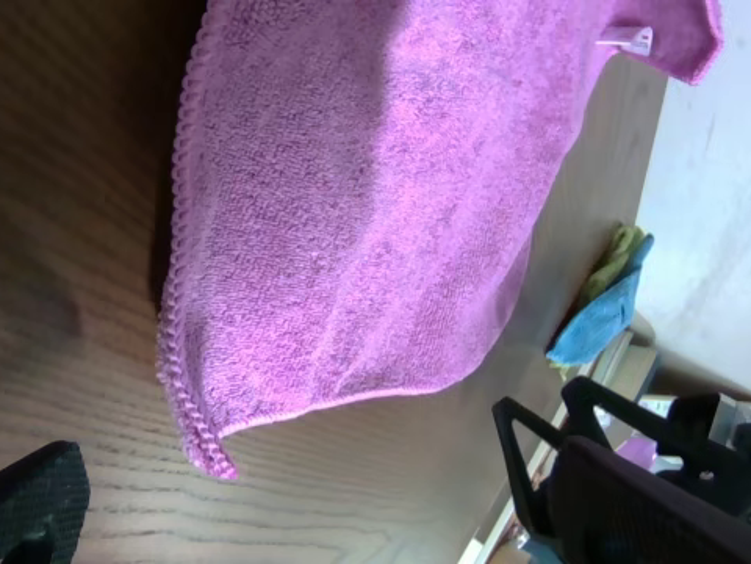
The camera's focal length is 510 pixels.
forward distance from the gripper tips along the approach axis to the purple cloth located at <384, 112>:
96 millimeters
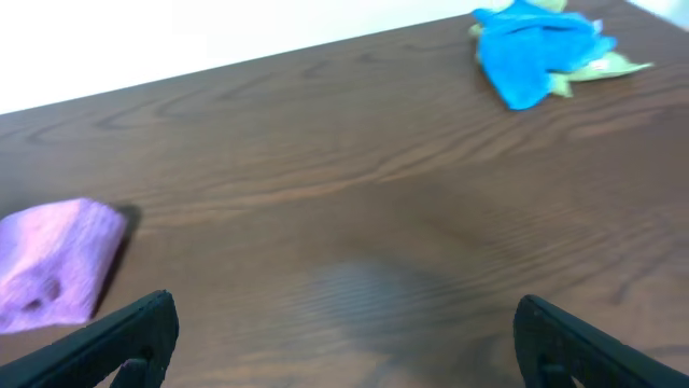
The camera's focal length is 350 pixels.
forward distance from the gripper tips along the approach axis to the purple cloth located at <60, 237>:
212 millimeters
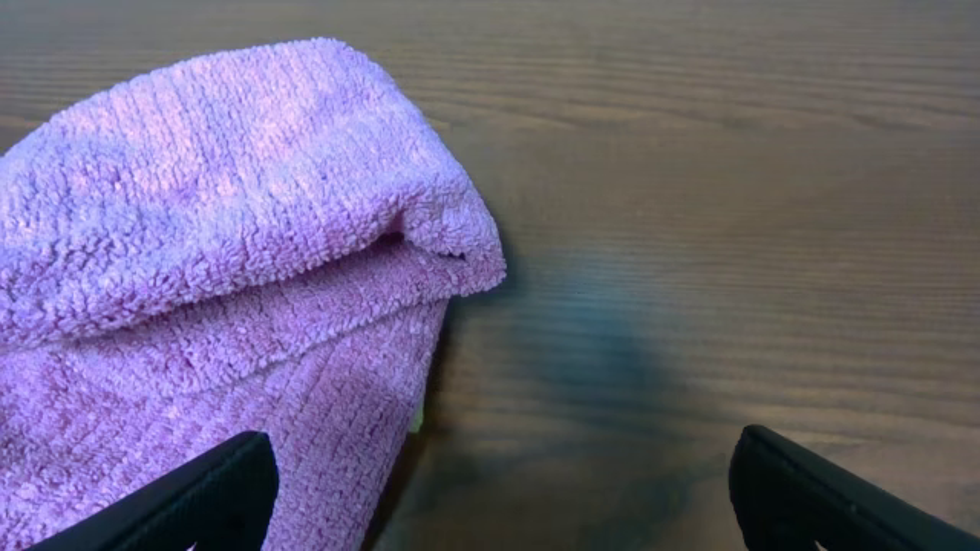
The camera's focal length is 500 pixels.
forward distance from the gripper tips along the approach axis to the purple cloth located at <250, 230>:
65 millimeters
